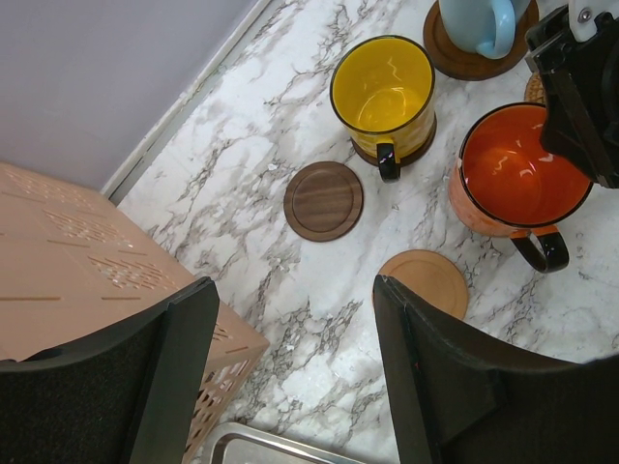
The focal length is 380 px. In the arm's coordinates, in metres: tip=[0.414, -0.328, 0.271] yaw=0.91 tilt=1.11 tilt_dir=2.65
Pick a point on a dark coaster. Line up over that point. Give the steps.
Dark coaster: pixel (323, 200)
Where the gripper would land: (383, 303)
Error right in the image ~ -0.058 m
Error up in the image ~ 0.111 m
Image right, in the arm's axes = (cos(yaw), sin(yaw)) = (cos(0.91), sin(0.91)) = (0.614, 0.790)
Image up, in the arm's axes = (-sin(yaw), cos(yaw)) = (-0.790, 0.614)
Move = error right * image right + error up * image up = -0.058 * (0.614, 0.790) + 0.111 * (-0.790, 0.614) = (-0.123, 0.022) m
New position = tip + move = (0.414, -0.328) + (-0.123, 0.022) = (0.291, -0.306) m
Length of the move = sqrt((-0.123)**2 + 0.022**2) = 0.125 m
Lined up to begin with (within 0.02 m)? 0.125 >= 0.02, so no
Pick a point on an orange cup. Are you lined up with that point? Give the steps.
Orange cup: pixel (513, 188)
Where the gripper would land: (383, 303)
Error right in the image ~ 0.122 m
Error up in the image ~ 0.095 m
Image right, in the arm's axes = (cos(yaw), sin(yaw)) = (cos(0.91), sin(0.91)) = (0.614, 0.790)
Image up, in the arm's axes = (-sin(yaw), cos(yaw)) = (-0.790, 0.614)
Move = error right * image right + error up * image up = 0.122 * (0.614, 0.790) + 0.095 * (-0.790, 0.614) = (0.000, 0.155) m
New position = tip + move = (0.414, -0.328) + (0.000, 0.155) = (0.414, -0.173) m
Length of the move = sqrt(0.000**2 + 0.155**2) = 0.155 m
Lined up (within 0.02 m)? 0.155 >= 0.02, so no
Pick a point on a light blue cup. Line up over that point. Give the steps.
Light blue cup: pixel (480, 26)
Where the gripper would land: (383, 303)
Error right in the image ~ 0.105 m
Error up in the image ~ 0.235 m
Image right, in the arm's axes = (cos(yaw), sin(yaw)) = (cos(0.91), sin(0.91)) = (0.614, 0.790)
Image up, in the arm's axes = (-sin(yaw), cos(yaw)) = (-0.790, 0.614)
Move = error right * image right + error up * image up = 0.105 * (0.614, 0.790) + 0.235 * (-0.790, 0.614) = (-0.121, 0.227) m
New position = tip + move = (0.414, -0.328) + (-0.121, 0.227) = (0.293, -0.101) m
Length of the move = sqrt((-0.121)**2 + 0.227**2) = 0.257 m
Lined up to begin with (within 0.02 m)? 0.257 >= 0.02, so no
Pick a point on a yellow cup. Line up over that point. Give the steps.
Yellow cup: pixel (383, 79)
Where the gripper would land: (383, 303)
Error right in the image ~ 0.016 m
Error up in the image ~ 0.219 m
Image right, in the arm's axes = (cos(yaw), sin(yaw)) = (cos(0.91), sin(0.91)) = (0.614, 0.790)
Image up, in the arm's axes = (-sin(yaw), cos(yaw)) = (-0.790, 0.614)
Move = error right * image right + error up * image up = 0.016 * (0.614, 0.790) + 0.219 * (-0.790, 0.614) = (-0.163, 0.147) m
New position = tip + move = (0.414, -0.328) + (-0.163, 0.147) = (0.251, -0.181) m
Length of the move = sqrt((-0.163)**2 + 0.147**2) = 0.219 m
Lined up to begin with (within 0.02 m)? 0.219 >= 0.02, so no
